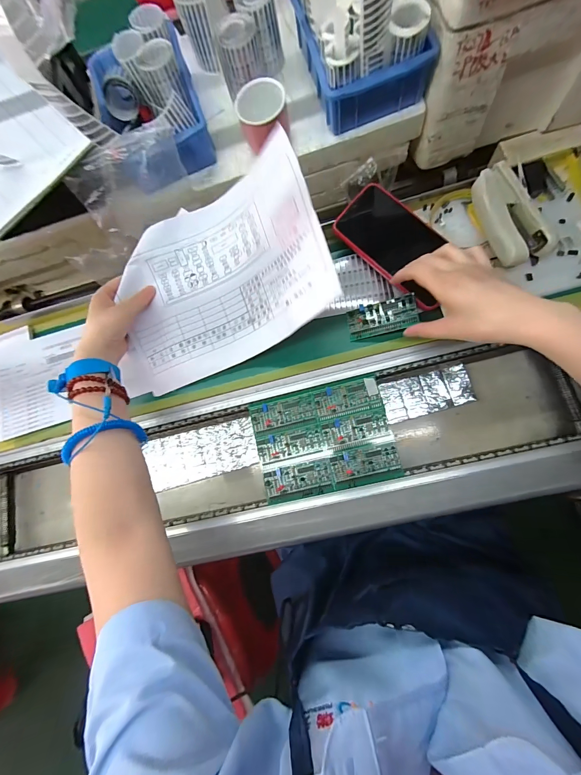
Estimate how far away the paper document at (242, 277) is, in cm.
39.8
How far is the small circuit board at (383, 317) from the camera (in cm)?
38.7
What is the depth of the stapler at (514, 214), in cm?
36.5
